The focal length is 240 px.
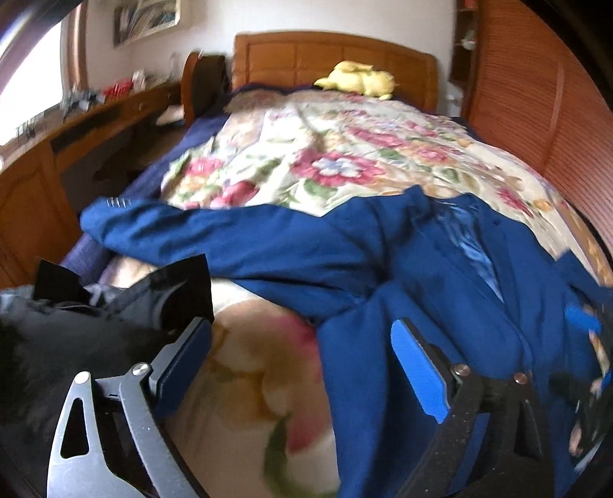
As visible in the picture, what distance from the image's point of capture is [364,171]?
0.463 metres

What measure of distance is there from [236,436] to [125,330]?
115 millimetres

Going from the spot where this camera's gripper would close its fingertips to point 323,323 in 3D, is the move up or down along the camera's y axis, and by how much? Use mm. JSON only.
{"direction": "down", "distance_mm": 23}

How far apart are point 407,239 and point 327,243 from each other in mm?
132

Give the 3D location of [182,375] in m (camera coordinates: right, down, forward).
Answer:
(-0.046, 0.046, 0.075)

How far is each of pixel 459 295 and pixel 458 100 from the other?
1983 millimetres

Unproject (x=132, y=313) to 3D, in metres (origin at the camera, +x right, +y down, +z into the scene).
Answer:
(-0.111, 0.037, 0.125)

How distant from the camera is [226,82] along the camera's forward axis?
3.851ft

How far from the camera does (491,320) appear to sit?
200 mm

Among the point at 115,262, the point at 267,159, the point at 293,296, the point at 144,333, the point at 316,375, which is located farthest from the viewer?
the point at 267,159

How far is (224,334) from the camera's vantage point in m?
0.207

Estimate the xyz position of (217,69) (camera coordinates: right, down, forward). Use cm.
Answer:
(-42.0, -94.6, 86.0)

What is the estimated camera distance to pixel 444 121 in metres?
1.049

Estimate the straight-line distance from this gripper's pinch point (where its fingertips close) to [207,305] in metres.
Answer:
0.084

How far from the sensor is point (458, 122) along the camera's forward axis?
1088 millimetres

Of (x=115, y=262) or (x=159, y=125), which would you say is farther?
(x=159, y=125)

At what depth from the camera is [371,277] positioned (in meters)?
0.222

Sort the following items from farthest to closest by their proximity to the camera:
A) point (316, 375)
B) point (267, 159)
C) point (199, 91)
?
1. point (199, 91)
2. point (267, 159)
3. point (316, 375)

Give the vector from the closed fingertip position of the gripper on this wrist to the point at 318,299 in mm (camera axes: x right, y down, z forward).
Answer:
(17, 4, 82)

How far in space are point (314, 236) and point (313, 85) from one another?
1278 millimetres

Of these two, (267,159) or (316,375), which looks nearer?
(316,375)

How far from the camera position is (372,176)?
1.462 ft

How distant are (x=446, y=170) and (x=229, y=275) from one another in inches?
23.70

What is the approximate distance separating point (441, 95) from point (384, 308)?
1971mm

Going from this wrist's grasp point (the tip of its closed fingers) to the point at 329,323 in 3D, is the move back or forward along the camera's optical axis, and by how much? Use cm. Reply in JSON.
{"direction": "forward", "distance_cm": 6.9}

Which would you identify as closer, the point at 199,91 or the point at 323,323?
the point at 323,323

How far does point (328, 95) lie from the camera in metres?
1.056
